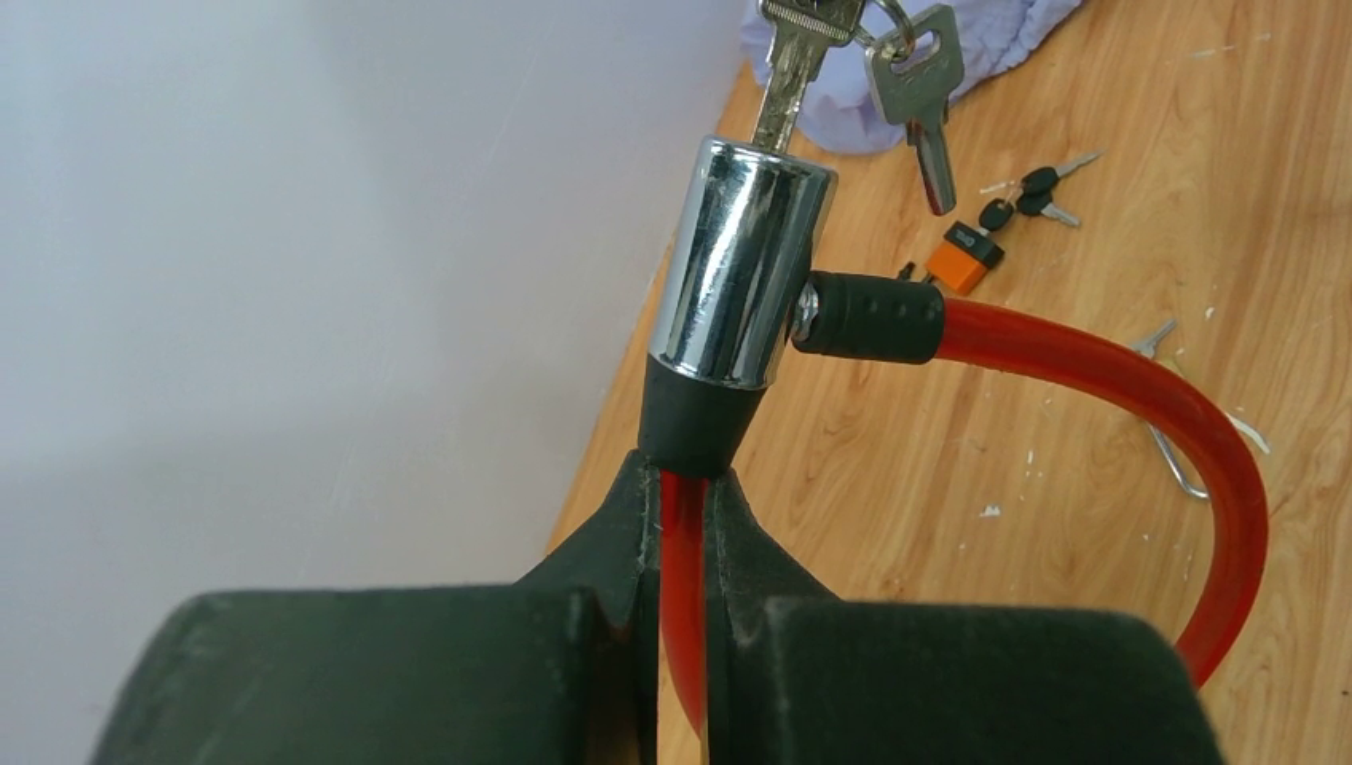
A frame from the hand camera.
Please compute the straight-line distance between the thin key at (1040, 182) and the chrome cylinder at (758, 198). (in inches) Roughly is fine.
The chrome cylinder at (758, 198) lies at a distance from the thin key at (1040, 182) of about 18 in.
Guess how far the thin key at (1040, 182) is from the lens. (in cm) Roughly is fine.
The thin key at (1040, 182) has a depth from the camera of 49 cm.
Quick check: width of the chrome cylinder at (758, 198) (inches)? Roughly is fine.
The real-world width of the chrome cylinder at (758, 198) is close to 1 in.
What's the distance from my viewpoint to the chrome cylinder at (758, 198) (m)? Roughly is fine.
Looking through the camera, the chrome cylinder at (758, 198) is about 0.11 m away.
